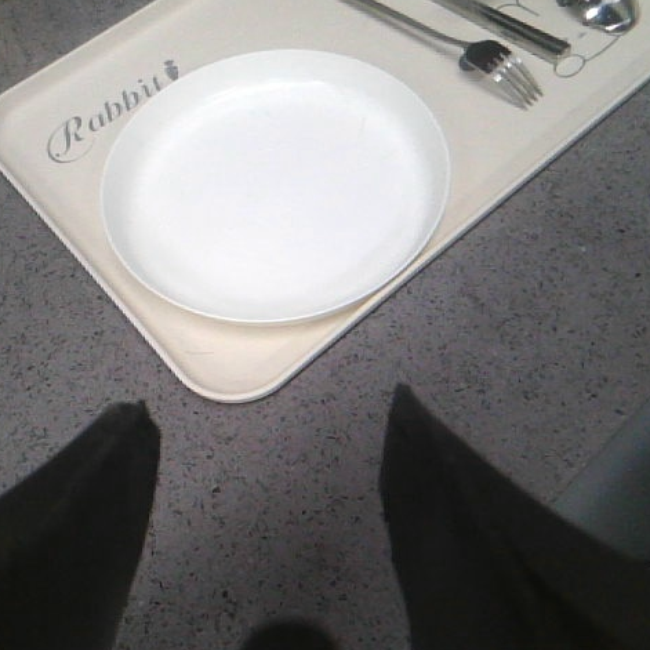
I'm about to grab the plate. How wide is it? Answer: 182 mm
In this picture, how far from the camera is the fork? Answer: 398 mm
What's the 3D distance the plate near column 276, row 185 to the fork near column 487, row 57? Answer: 149 mm
